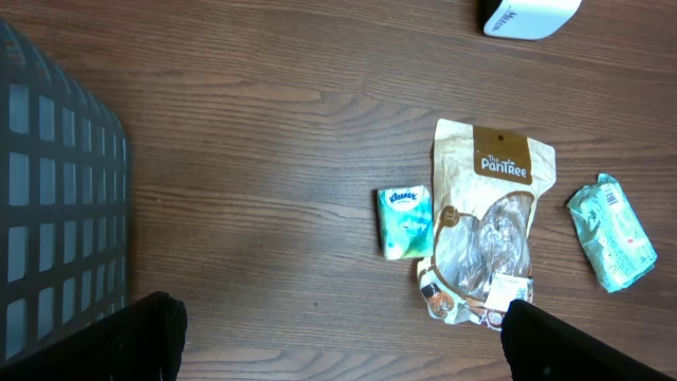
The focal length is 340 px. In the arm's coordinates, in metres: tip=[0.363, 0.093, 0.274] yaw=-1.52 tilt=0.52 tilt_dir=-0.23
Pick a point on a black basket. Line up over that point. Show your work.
Black basket: pixel (58, 191)
Going straight down, the gripper lands at: (299, 233)
Error right in the picture ≈ -0.152 m
Error up in the picture ≈ 0.038 m
Picture right, in the arm's axes = (cos(yaw), sin(yaw)) = (cos(-1.52), sin(-1.52)) = (0.051, -0.999)
Picture up, in the arm's axes = (-sin(yaw), cos(yaw)) = (0.999, 0.051)
Move = error right · picture right + error up · picture up = -0.152 · (0.051, -0.999) + 0.038 · (0.999, 0.051) = (0.030, 0.154) m
Goal = tip + move = (0.363, 0.093) + (0.030, 0.154) = (0.393, 0.247) m
Length of the move = √(0.030² + 0.154²) = 0.157 m
Lined up to begin with (within 0.02 m)? 0.157 ≥ 0.02, so no
